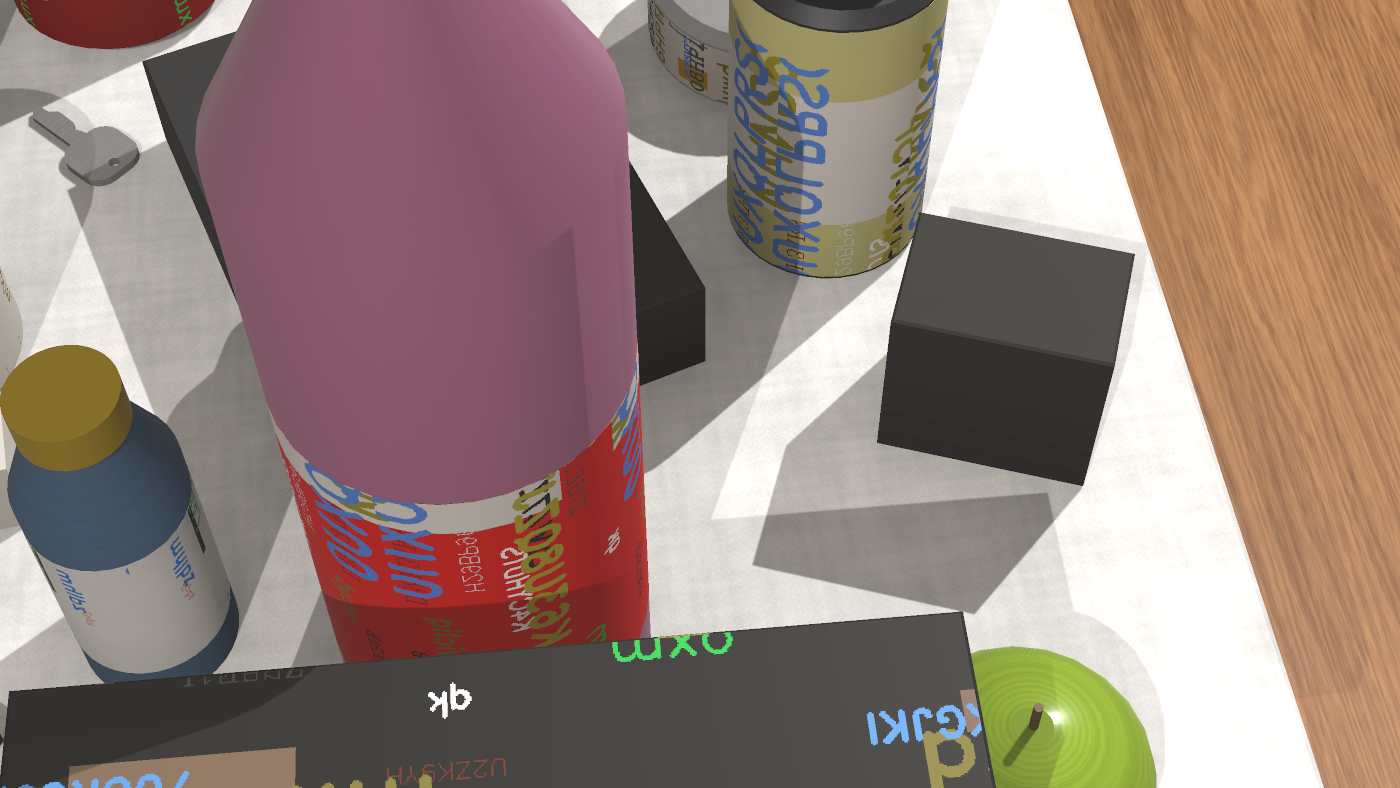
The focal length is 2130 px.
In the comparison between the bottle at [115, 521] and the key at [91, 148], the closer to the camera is the bottle.
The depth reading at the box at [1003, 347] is 61.4 centimeters.
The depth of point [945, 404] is 64.3 centimeters.
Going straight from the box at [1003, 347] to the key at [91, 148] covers 33.1 centimeters.
